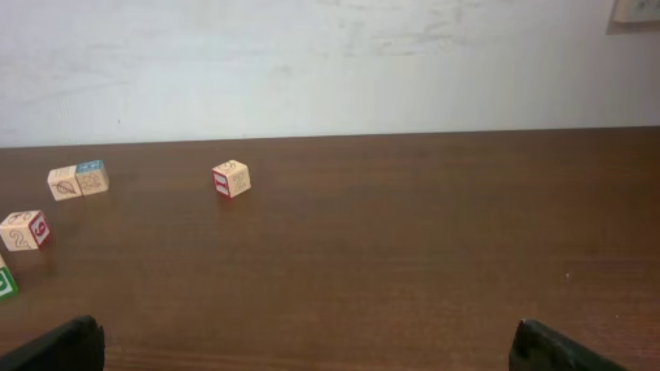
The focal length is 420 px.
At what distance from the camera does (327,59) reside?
0.587 m

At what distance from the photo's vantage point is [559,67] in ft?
1.929

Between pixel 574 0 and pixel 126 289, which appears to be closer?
pixel 126 289

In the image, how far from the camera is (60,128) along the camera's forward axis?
2.112ft

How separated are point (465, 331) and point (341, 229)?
15.7cm

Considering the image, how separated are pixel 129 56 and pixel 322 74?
0.912 feet

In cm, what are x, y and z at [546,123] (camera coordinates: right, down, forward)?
(31.2, -9.1, 62.8)

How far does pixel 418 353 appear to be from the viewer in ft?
0.969

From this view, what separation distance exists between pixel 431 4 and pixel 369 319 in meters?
0.418

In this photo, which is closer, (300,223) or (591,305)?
(591,305)

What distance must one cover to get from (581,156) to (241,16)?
47.6cm

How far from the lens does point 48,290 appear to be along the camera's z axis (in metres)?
0.359

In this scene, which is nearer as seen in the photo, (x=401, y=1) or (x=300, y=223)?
(x=300, y=223)

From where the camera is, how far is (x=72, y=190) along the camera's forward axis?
49.8 centimetres

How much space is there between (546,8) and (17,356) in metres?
0.636

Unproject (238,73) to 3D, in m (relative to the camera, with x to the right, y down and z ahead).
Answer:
(-0.131, -0.160, 0.598)

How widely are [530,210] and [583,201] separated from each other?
0.206 feet

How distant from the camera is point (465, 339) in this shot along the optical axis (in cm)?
30.6

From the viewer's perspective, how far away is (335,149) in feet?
1.956

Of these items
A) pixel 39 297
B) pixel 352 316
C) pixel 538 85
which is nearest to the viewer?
pixel 352 316

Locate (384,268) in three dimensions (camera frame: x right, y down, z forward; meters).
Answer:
(0.047, 0.073, 0.374)

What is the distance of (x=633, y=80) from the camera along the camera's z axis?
1.953 ft

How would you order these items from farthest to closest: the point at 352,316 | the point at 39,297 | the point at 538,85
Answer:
the point at 538,85 → the point at 39,297 → the point at 352,316
